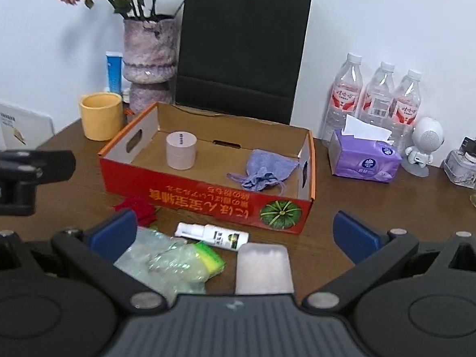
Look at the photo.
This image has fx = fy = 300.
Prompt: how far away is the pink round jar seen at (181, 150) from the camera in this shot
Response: ~52.5 centimeters.

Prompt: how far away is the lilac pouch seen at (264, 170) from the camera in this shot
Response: ~52.6 centimeters.

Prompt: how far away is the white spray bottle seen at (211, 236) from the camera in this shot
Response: ~38.5 centimeters.

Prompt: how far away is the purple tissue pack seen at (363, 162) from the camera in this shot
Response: ~56.0 centimeters.

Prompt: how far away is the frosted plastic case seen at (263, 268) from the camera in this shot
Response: ~32.9 centimeters.

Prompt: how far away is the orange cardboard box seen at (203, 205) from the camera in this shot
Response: ~43.6 centimeters.

